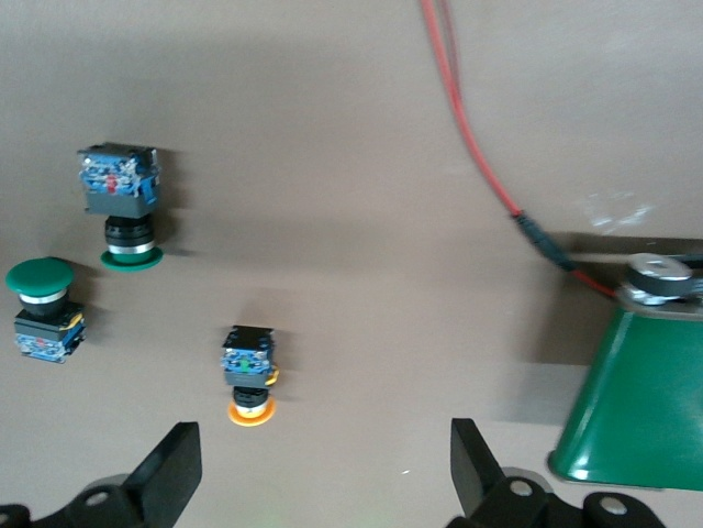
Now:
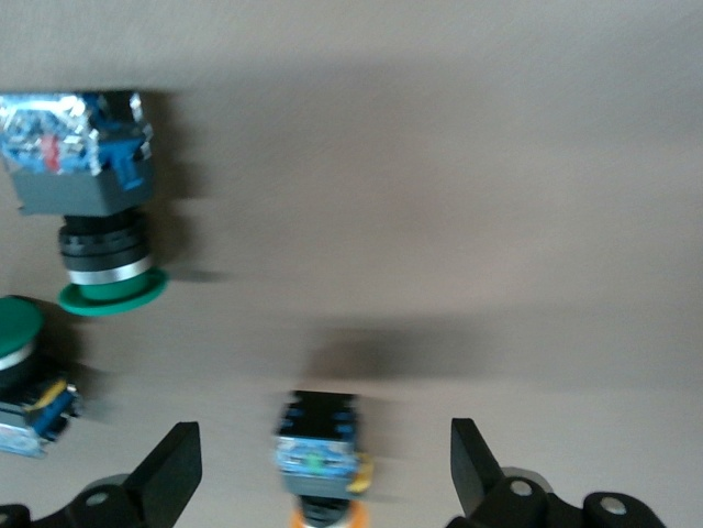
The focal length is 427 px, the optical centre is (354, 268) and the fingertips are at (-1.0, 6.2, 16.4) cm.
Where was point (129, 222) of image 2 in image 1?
[145, 220]
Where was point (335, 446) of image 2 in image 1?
[257, 354]
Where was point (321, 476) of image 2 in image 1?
[247, 373]
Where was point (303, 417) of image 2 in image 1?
[238, 339]
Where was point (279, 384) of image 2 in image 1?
[225, 321]
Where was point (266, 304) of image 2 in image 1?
[221, 271]
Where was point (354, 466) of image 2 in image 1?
[267, 367]
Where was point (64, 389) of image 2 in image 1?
[79, 321]
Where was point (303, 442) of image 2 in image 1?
[237, 351]
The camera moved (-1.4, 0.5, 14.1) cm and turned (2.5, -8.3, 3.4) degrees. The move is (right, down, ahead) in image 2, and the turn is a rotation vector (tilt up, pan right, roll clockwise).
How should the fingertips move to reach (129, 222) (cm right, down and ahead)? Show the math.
Match in image 1: (145, 220)
Lens distortion: small
Without the rotation = (145, 220) rotated by (-2.5, 8.3, -3.4) degrees = (216, 251)
Parallax in x = 216 - 129 = 87 px
Pixels from centre = 216 - 354 = -138 px
Depth = (focal length * move right - pixels from centre * move ahead) / parallax = (427 * (-1.4) - (-138) * 14.1) / 87 = (-597.8 - (-1945.8)) / 87 = 1348 / 87 = 15.5 cm
Right of the camera = (x - centre x) * depth / focal length = (129 - 354) * 15.5 / 427 = -8.2 cm
Down from the camera = (y - centre y) * depth / focal length = (222 - 268) * 15.5 / 427 = -1.7 cm
From the fingertips = (right, down, depth) - fingertips = (-8.2, -1.7, 15.5) - (-1.0, 6.2, 16.4) = (-7.2, -7.9, -0.9) cm
Between the fingers? no
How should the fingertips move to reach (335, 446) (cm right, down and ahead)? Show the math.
Match in image 1: (257, 354)
Lens distortion: small
Without the rotation = (257, 354) rotated by (-2.5, 8.3, -3.4) degrees = (325, 375)
Parallax in y = 375 - 446 = -71 px
Pixels from centre = 375 - 268 = 107 px
Depth = (focal length * move down - pixels from centre * move ahead) / parallax = (427 * 0.5 - 107 * 14.1) / (-71) = (213.5 - 1508.7) / (-71) = -1295.2 / (-71) = 18.2 cm
Right of the camera = (x - centre x) * depth / focal length = (335 - 354) * 18.2 / 427 = -0.8 cm
Down from the camera = (y - centre y) * depth / focal length = (446 - 268) * 18.2 / 427 = 7.6 cm
From the fingertips = (right, down, depth) - fingertips = (-0.8, 7.6, 18.2) - (-1.0, 6.2, 16.4) = (0.2, 1.4, 1.8) cm
Between the fingers? no
